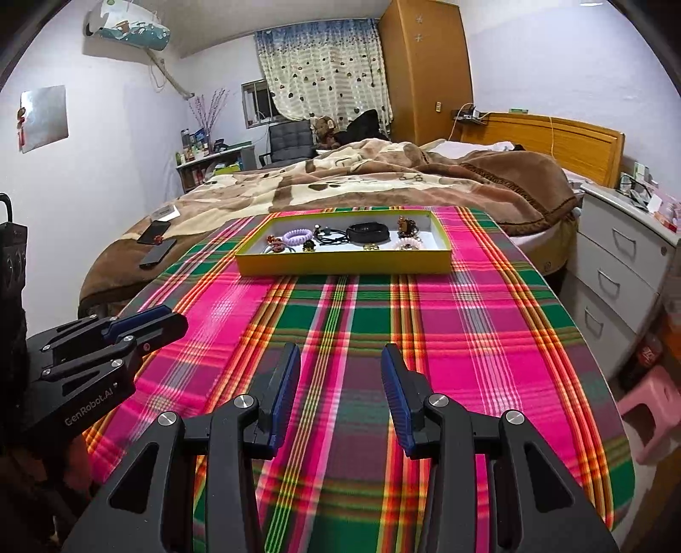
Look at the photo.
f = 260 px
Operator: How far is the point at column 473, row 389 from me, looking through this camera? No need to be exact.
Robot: 7 inches
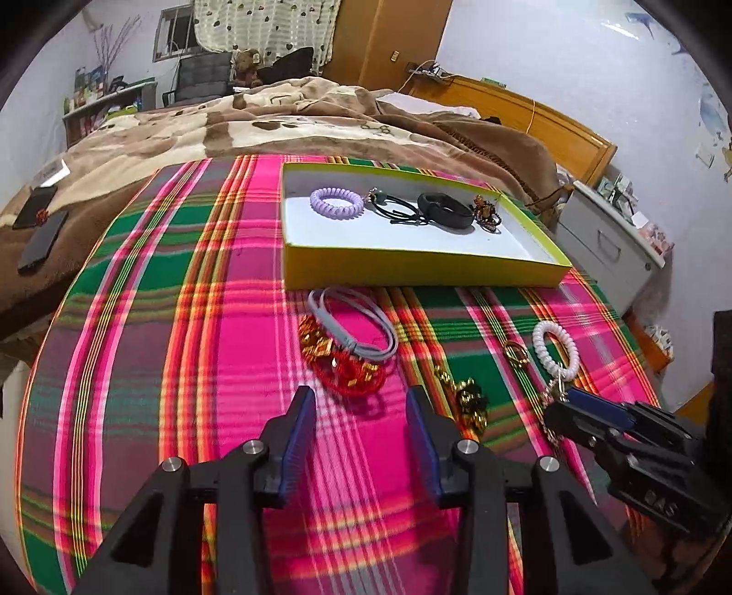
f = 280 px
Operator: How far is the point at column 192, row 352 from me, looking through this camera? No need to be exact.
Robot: 5 inches
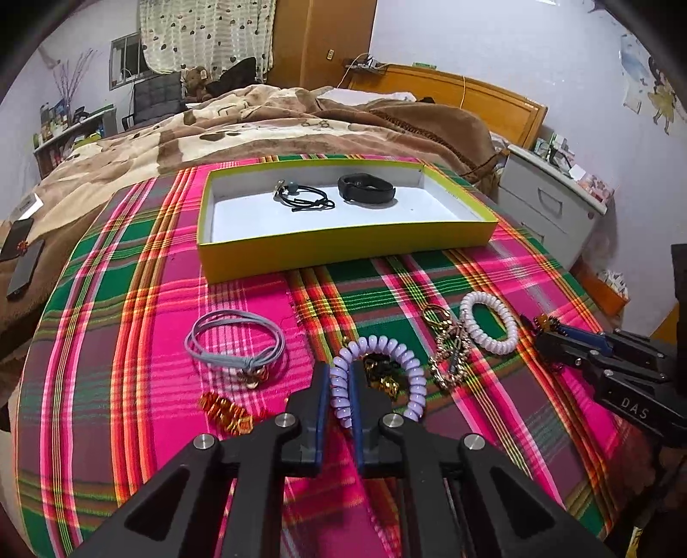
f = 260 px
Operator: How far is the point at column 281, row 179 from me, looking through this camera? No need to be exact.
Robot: 11 inches
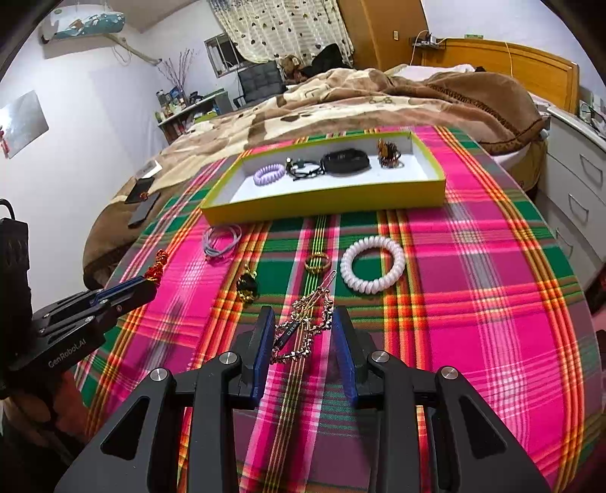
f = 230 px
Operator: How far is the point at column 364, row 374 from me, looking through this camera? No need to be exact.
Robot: 3 inches
